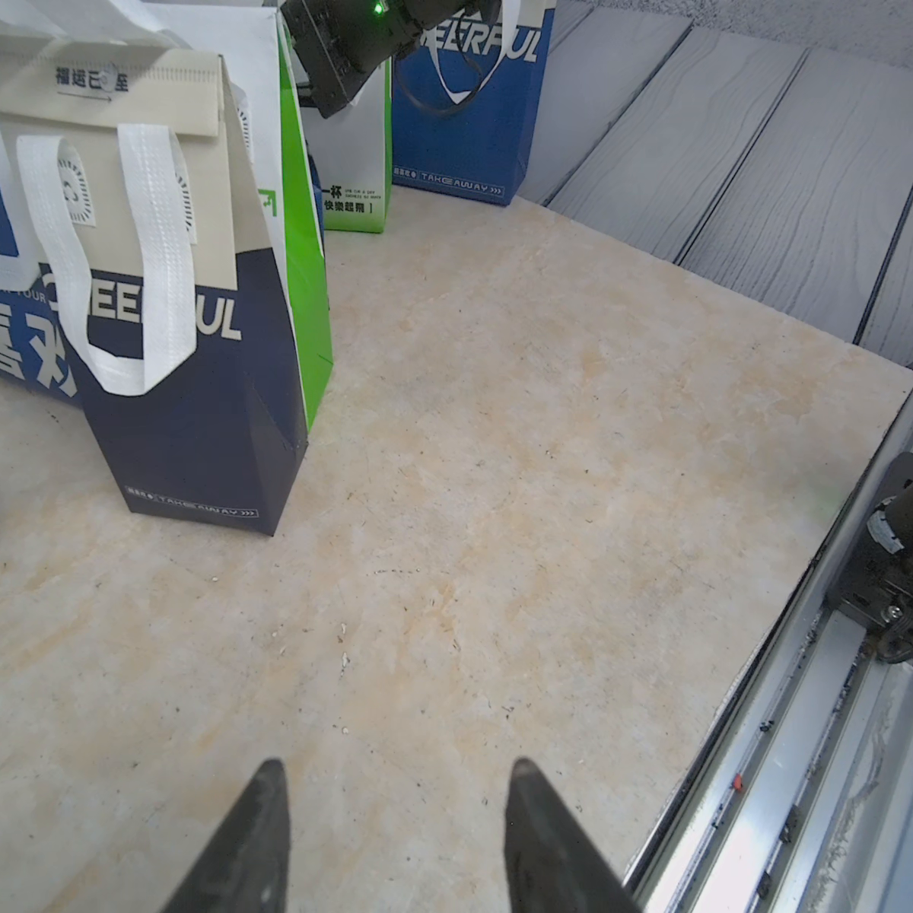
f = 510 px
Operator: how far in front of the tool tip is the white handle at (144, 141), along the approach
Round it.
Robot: 0.19 meters
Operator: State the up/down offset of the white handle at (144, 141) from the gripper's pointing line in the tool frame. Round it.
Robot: 0.11 meters up
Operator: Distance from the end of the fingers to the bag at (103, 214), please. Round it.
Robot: 0.27 meters
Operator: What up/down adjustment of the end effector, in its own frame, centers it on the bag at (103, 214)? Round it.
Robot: 0.08 meters up
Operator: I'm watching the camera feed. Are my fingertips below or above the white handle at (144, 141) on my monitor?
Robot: below
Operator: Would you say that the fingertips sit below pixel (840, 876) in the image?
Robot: no
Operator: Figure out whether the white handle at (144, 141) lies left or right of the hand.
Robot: left
